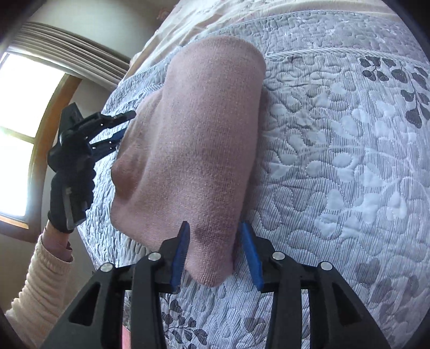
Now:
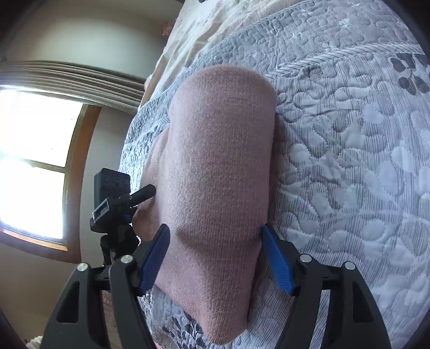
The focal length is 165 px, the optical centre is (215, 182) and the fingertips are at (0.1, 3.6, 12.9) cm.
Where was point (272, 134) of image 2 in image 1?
[259, 95]
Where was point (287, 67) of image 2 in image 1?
[275, 54]
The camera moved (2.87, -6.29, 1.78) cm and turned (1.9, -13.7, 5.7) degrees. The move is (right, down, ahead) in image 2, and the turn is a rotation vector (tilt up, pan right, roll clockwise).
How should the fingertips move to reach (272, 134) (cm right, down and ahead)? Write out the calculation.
Same point in image 1: (259, 95)
Lens distortion: too large to triangulate
Estimated depth: about 14.1 cm
Right of the camera: about 5.3 cm
Down from the camera: about -4.4 cm
From the fingertips = (right, down, depth) - fingertips = (5.3, -4.4, 14.1) - (0.1, 3.6, 12.9) = (5.2, -8.0, 1.2) cm
Between the fingers? no
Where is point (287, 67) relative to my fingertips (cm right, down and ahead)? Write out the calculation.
Same point in image 1: (275, 54)
Lens distortion: too large to triangulate
Estimated depth: about 15.9 cm
Right of the camera: about 9.3 cm
Down from the camera: about -14.9 cm
From the fingertips = (right, down, depth) - fingertips = (9.3, -14.9, 15.9) - (0.1, 3.6, 12.9) = (9.2, -18.5, 3.0) cm
Between the fingers? no
